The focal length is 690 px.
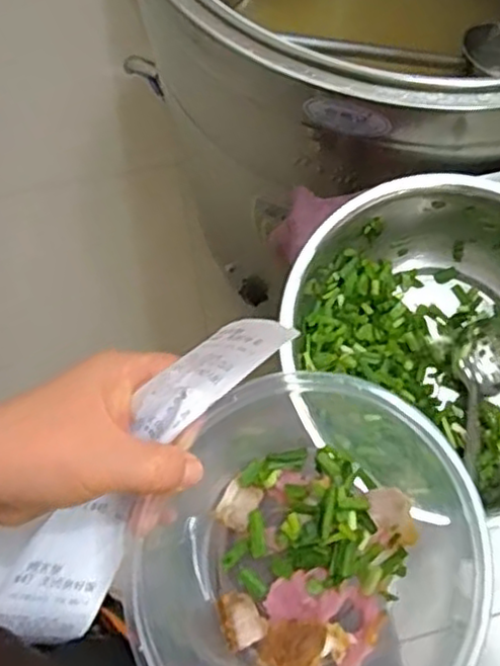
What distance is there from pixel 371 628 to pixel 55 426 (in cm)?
22.0

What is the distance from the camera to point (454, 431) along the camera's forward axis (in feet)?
1.740

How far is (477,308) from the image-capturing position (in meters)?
0.591

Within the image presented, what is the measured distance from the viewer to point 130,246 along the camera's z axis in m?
1.547

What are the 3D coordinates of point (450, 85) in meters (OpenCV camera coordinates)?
(0.167, -0.206, 0.538)

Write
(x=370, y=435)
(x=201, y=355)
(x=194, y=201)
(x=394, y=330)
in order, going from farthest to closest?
(x=194, y=201) → (x=394, y=330) → (x=370, y=435) → (x=201, y=355)

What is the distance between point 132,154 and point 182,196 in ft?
0.511

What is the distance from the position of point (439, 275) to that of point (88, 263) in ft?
3.548

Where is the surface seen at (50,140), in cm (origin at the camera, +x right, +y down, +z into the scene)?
(-45.9, -44.8, 159.3)

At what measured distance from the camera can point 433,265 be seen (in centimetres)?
59.7

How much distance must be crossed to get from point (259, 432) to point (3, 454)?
0.181 meters

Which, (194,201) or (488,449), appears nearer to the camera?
(488,449)

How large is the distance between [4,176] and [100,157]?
0.212m

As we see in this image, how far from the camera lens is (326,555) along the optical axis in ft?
1.379

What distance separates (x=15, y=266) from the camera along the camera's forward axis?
1.540 meters

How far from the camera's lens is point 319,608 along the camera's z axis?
1.393 feet

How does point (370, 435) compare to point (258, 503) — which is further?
point (370, 435)

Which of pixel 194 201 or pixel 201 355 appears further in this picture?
pixel 194 201

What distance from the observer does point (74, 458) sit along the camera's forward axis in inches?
13.05

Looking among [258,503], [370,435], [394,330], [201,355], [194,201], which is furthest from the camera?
[194,201]

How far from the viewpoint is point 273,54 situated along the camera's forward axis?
55.6 centimetres

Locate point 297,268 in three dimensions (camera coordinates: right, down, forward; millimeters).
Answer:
(36, -50, 522)

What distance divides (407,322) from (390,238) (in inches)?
2.88
